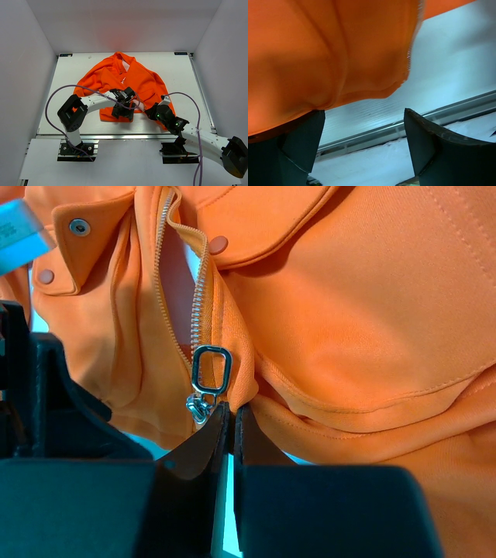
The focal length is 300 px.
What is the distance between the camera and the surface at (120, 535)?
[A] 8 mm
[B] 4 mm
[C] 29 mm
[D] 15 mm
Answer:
C
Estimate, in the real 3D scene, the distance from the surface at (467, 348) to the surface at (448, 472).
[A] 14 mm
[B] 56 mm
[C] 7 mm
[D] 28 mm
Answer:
B
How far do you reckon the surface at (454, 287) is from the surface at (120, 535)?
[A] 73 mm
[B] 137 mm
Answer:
B
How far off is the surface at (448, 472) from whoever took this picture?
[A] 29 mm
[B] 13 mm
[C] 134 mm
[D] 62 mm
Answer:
C
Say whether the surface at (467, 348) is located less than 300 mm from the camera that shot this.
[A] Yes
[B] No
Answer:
A
